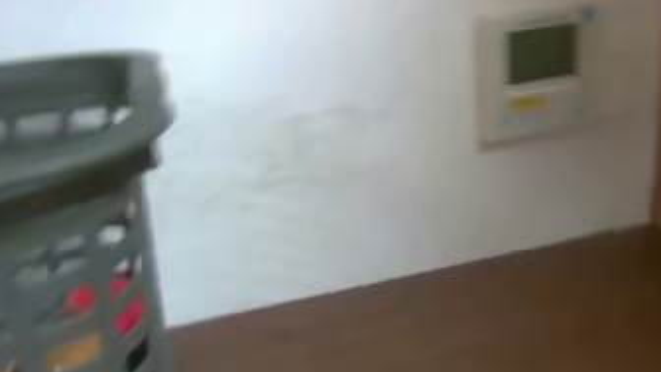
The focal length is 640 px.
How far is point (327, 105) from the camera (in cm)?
60.3
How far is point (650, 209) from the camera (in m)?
0.761
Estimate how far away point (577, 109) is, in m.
0.670
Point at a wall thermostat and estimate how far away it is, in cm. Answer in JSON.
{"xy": [534, 46], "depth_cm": 62.9}
